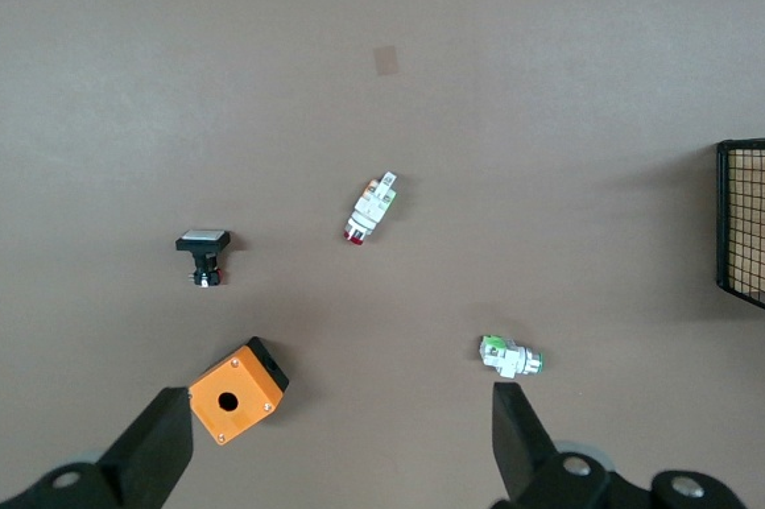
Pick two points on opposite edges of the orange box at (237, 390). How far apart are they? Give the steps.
Real size: about 7.6 cm
Opposite edges: (217, 363), (259, 421)
Apparent size = sqrt((259 - 217)^2 + (421 - 363)^2) = 72 px
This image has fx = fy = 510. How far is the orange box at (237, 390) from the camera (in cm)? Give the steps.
Depth = focal length * real size / apparent size = 510 * 7.6 / 72 = 53.8 cm
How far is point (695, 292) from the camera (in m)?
0.550
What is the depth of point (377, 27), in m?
0.543
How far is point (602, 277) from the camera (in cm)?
55.6
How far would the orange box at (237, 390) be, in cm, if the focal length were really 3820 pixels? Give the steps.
Depth = focal length * real size / apparent size = 3820 * 7.6 / 72 = 403.2 cm
